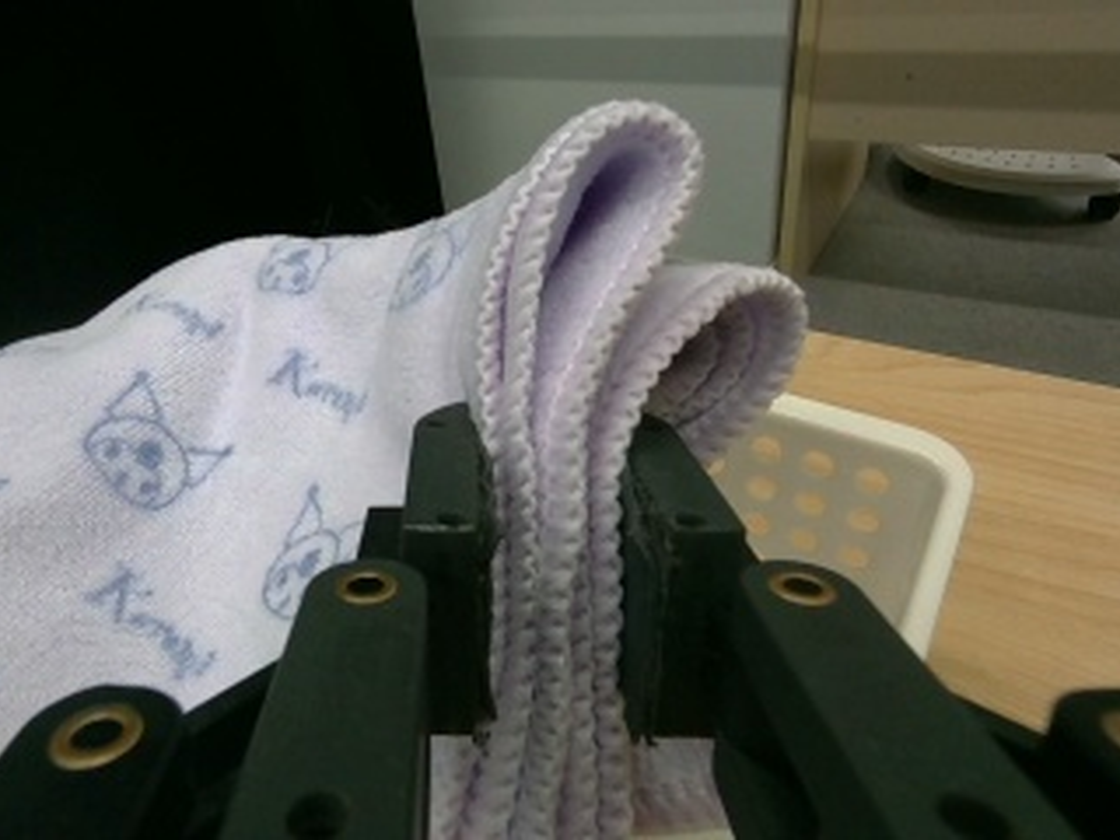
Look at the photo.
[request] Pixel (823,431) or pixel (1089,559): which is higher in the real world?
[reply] pixel (823,431)
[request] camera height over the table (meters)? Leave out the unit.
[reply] 0.232
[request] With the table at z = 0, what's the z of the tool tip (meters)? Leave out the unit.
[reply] 0.156
